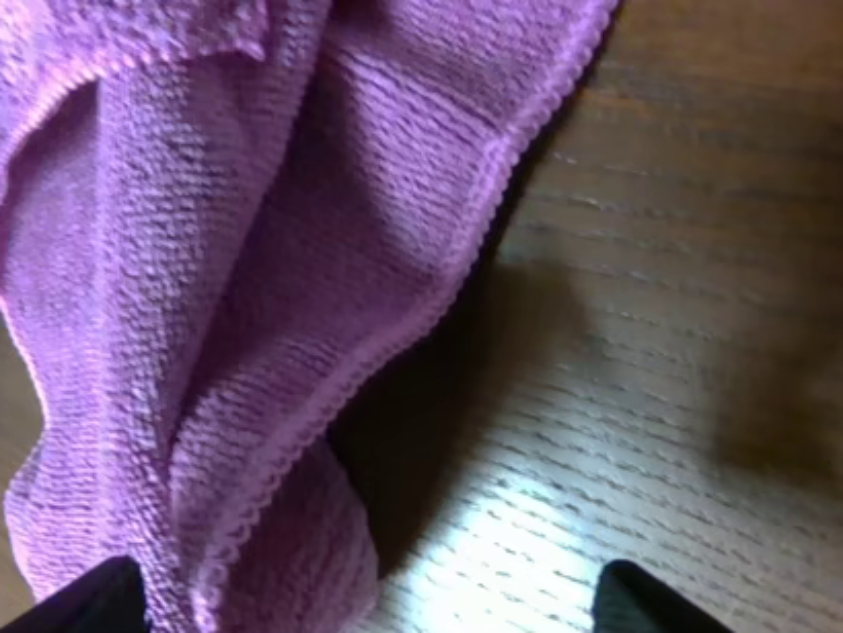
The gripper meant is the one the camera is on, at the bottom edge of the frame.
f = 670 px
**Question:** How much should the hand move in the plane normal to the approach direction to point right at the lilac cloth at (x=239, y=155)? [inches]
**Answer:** Left by 0.8 inches / up by 2.3 inches

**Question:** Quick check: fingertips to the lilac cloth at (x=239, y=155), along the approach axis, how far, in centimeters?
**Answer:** 4.3 centimeters

